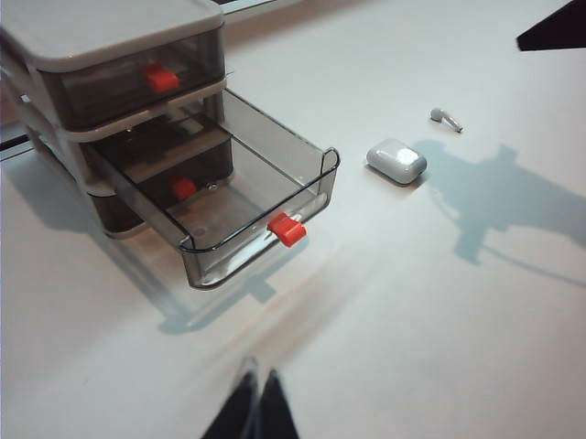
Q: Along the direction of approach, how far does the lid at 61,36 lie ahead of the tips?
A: approximately 0.213 m
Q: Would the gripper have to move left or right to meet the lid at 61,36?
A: left
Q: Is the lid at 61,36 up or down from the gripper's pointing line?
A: up
